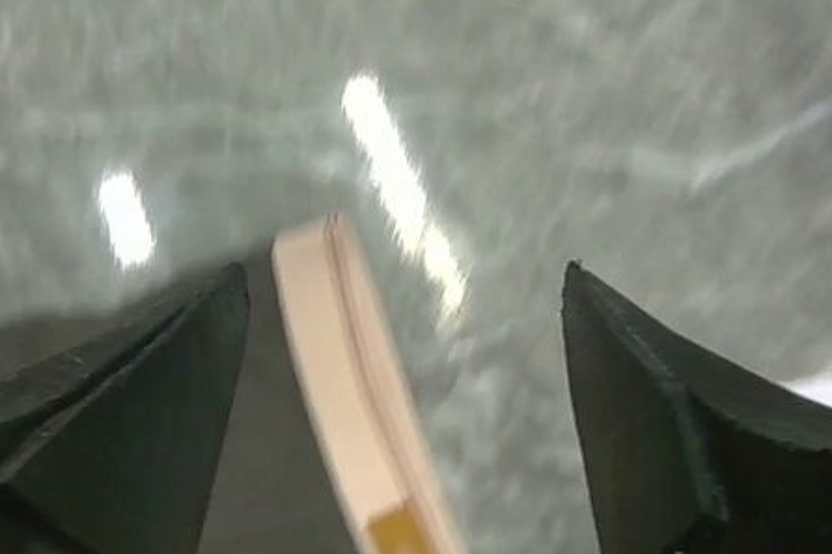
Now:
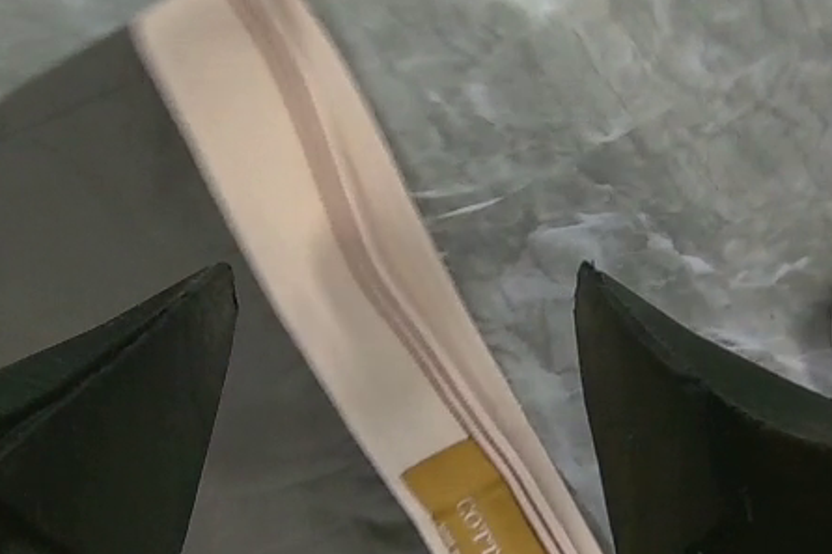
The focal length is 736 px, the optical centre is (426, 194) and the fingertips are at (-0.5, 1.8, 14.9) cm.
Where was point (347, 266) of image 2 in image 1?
[353, 382]
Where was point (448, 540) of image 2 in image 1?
out of view
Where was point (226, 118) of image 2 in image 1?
[307, 305]
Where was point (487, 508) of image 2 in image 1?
[416, 552]
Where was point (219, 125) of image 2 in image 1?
[303, 309]
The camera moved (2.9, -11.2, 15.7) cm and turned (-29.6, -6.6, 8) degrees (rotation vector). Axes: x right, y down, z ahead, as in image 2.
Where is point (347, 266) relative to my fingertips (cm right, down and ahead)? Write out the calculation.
In image 1: (353, 382)
Lens distortion: small
Corrected for the turn = (353, 382) rotated by (29.6, 6.6, -8) degrees = (439, -4)
Parallax in y = -4 − 266 = -270 px
Pixels from centre = -4 − 194 = -198 px
Depth = (focal length × move down − pixels from centre × move ahead) ÷ parallax = (736 × (-11.2) − (-198) × 15.7) ÷ (-270) = (-8243.2 − (-3108.6)) ÷ (-270) = -5134.6 ÷ (-270) = 19.0 cm
Right of the camera = (x − centre x) × depth ÷ focal length = (347 − 426) × 19.0 ÷ 736 = -2.0 cm
Down from the camera = (y − centre y) × depth ÷ focal length = (266 − 194) × 19.0 ÷ 736 = 1.9 cm
From the fingertips = (right, down, depth) − fingertips = (-2.0, 1.9, 19.0) − (-0.5, 1.8, 14.9) = (-1.5, 0.1, 4.1) cm
Between the fingers? no
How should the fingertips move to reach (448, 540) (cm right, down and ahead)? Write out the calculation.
In image 1: out of view, so can't triangulate
Depth ≈ 20.4 cm
Right of the camera = (x − centre x) × depth ÷ focal length = (448 − 426) × 20.4 ÷ 736 = 0.6 cm
Down from the camera = (y − centre y) × depth ÷ focal length = (540 − 194) × 20.4 ÷ 736 = 9.6 cm
From the fingertips = (right, down, depth) − fingertips = (0.6, 9.6, 20.4) − (-0.5, 1.8, 14.9) = (1.1, 7.8, 5.5) cm
Between the fingers? no
